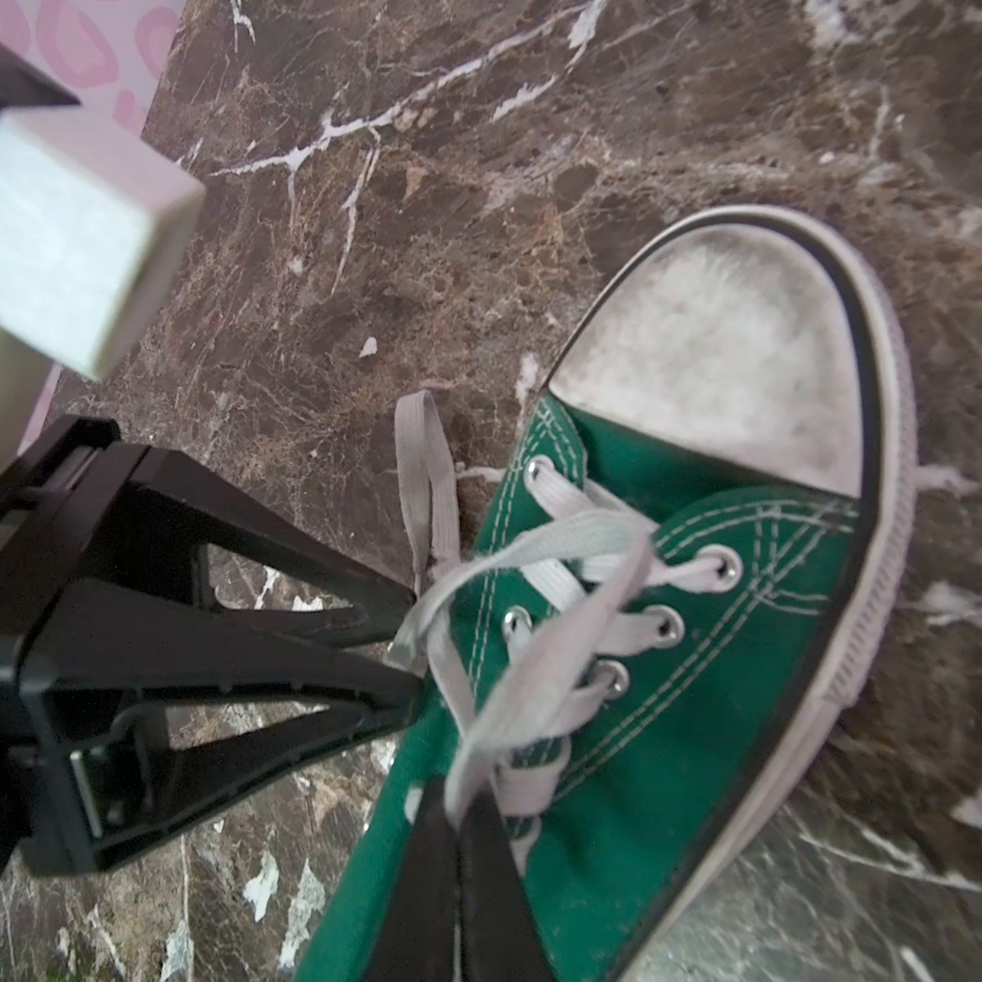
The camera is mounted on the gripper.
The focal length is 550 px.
To hold on to the shoe with a single half-width crop, which side should I cut away, right or left?
(A) left (B) right
A
If this photo were flipped upside down, would the shoe appear above the scuffed white toe cap seen at (712, 356)?
(A) no (B) yes
B
To set a cup down as far from the shoe as possible, which side of the image should it go on, right or left?
(A) left (B) right
A
